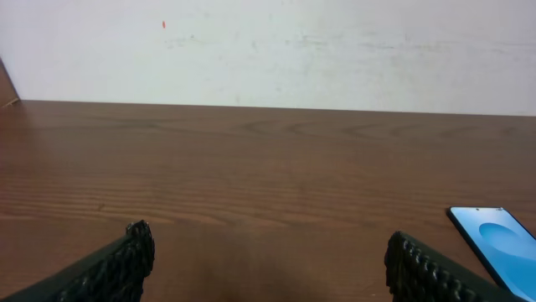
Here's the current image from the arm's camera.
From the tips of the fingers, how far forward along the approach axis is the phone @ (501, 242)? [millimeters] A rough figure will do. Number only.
153
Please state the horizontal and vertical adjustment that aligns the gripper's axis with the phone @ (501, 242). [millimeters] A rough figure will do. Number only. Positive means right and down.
(+255, +148)
